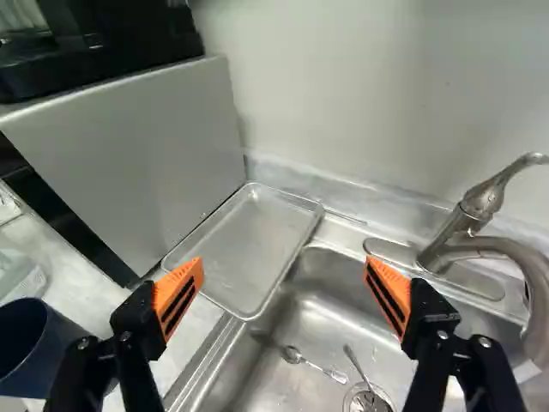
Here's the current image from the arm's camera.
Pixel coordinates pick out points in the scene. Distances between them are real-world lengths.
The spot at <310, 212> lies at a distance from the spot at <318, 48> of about 338 mm.
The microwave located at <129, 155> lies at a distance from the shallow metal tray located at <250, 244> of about 274 mm.
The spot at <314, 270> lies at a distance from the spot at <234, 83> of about 492 mm.
